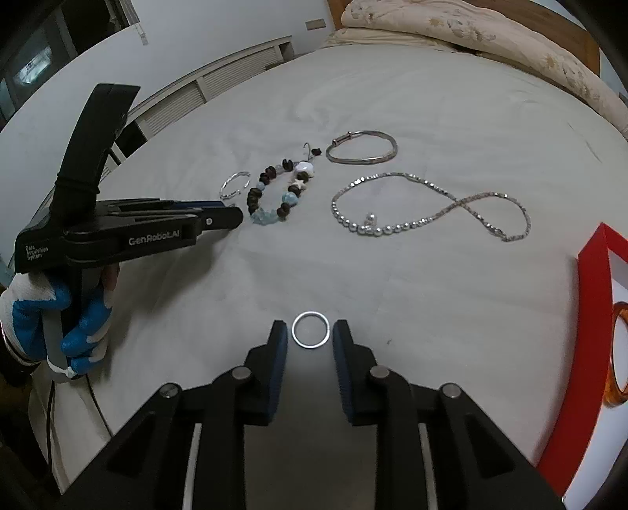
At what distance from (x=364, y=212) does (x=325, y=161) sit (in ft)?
0.263

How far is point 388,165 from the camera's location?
186mm

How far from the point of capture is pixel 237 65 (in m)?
1.159

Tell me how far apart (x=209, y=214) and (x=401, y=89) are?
0.371 metres

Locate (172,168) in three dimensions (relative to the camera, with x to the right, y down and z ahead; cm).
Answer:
(-21.9, -15.0, 31.5)

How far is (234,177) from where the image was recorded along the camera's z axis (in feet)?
0.770

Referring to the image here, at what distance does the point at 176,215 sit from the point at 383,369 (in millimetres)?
136

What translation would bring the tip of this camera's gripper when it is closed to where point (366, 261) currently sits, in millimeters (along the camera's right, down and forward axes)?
(31, -38, 11)

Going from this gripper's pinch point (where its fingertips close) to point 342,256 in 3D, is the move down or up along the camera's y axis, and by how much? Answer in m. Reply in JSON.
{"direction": "up", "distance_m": 0.041}

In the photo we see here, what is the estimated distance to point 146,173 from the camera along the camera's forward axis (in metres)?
0.356

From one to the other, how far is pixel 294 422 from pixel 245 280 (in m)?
0.092

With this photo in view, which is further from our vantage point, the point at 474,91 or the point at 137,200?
the point at 474,91

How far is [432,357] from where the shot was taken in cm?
10.0

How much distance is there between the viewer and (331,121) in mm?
263

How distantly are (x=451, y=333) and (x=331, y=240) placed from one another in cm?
9.3

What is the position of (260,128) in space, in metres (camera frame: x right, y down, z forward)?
(-0.073, -0.195, 0.303)

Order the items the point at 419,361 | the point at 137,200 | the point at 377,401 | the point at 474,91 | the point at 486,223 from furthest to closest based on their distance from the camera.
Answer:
1. the point at 474,91
2. the point at 137,200
3. the point at 486,223
4. the point at 419,361
5. the point at 377,401

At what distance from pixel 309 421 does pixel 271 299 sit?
0.240 ft

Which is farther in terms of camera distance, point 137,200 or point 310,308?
point 137,200

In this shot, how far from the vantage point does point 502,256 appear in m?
0.116

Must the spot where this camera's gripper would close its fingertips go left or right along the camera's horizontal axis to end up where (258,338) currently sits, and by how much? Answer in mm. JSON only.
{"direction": "left", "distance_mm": 30}

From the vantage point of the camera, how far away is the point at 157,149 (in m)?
0.437

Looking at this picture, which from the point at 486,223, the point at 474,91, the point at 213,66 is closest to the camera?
the point at 486,223

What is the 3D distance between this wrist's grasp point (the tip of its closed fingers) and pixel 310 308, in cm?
1.2

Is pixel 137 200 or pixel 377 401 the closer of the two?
pixel 377 401

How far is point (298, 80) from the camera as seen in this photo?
472mm

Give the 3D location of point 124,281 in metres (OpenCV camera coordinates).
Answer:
(-0.190, 0.017, 0.191)
